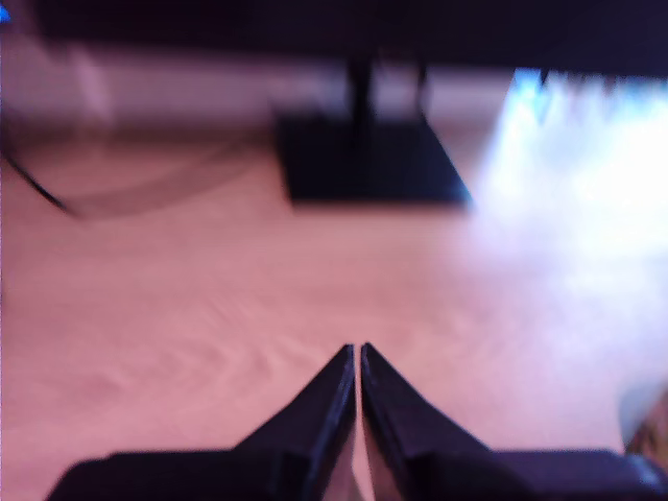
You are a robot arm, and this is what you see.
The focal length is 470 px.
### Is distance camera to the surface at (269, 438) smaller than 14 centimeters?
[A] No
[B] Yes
B

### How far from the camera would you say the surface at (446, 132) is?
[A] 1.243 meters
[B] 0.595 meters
B

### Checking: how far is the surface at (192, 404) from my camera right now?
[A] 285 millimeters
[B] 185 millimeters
A

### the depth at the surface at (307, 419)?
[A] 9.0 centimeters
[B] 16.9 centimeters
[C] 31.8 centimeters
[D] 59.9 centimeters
A

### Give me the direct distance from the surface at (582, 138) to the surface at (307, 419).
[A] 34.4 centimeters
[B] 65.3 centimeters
B

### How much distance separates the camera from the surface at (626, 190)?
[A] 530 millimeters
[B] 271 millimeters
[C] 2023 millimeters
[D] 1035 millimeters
A

